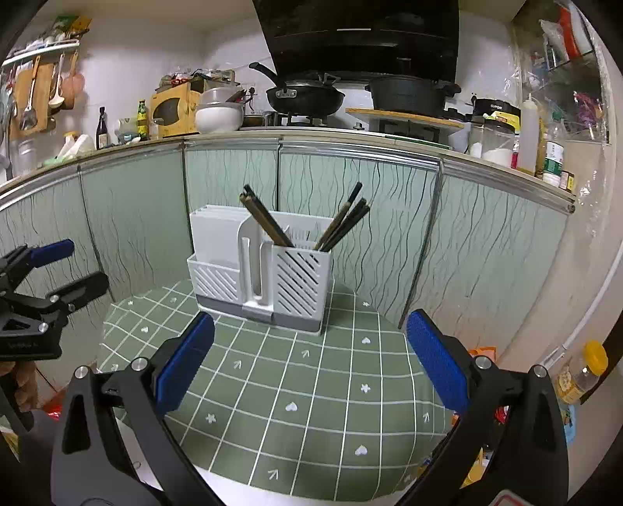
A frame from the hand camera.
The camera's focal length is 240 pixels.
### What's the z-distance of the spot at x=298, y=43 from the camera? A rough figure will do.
approx. 32 inches

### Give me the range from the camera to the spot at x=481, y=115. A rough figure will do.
approx. 24 inches

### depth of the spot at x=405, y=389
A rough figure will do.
approx. 11 inches

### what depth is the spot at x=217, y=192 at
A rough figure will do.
approx. 32 inches

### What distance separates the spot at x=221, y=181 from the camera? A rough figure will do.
approx. 31 inches

